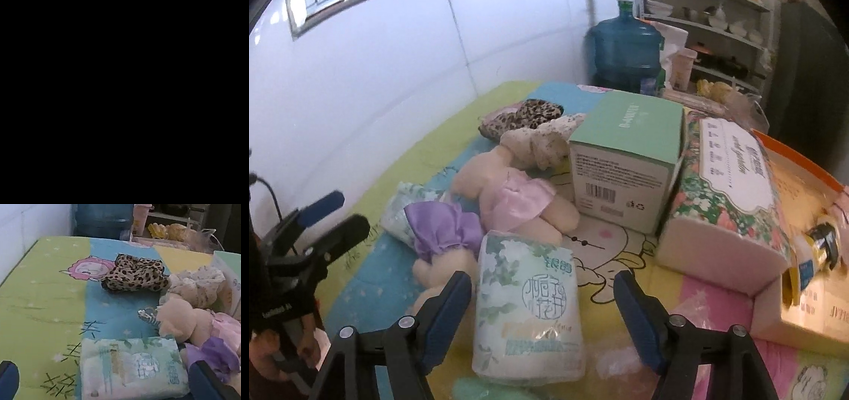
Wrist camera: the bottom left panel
[request] At what distance from the camera does pixel (31, 260) appear?
A: 60in
B: 6in
C: 28in
D: 13in
[reply] D
[request] How far from the camera would you say the soft green-and-white tissue pack at (131, 372) is? Roughly is fine.
[reply] 6in
[request] Which one is more distant from the lens: pixel (43, 243) or the pastel cartoon-print cloth at (35, 322)?
A: the pastel cartoon-print cloth at (35, 322)
B: pixel (43, 243)
[reply] B
